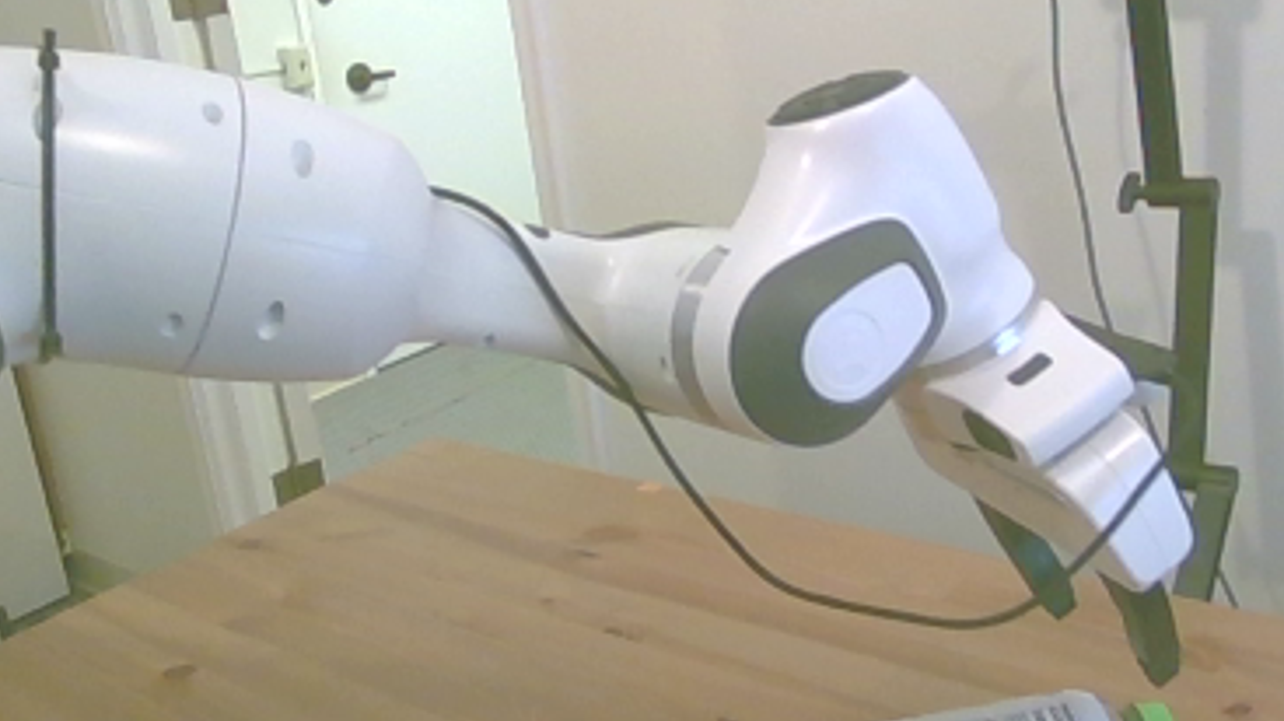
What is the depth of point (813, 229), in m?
0.59
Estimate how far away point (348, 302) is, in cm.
47.5
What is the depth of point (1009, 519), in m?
0.76
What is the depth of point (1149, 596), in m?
0.67
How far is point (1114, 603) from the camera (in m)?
0.68
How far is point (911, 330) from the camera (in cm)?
59.1
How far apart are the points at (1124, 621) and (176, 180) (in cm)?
49.7
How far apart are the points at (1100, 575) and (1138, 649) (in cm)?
4.8
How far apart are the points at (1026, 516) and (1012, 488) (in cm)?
1.8
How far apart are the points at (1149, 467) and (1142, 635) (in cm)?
11.7
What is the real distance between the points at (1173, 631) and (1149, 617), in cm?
2.2
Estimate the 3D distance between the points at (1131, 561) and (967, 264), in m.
0.15
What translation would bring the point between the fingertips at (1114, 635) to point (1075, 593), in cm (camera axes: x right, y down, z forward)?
-0.9, -1.4, 3.7
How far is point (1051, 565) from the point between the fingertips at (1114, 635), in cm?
4.9
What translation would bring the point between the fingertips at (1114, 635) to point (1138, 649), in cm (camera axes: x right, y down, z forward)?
-0.7, -0.7, -5.6
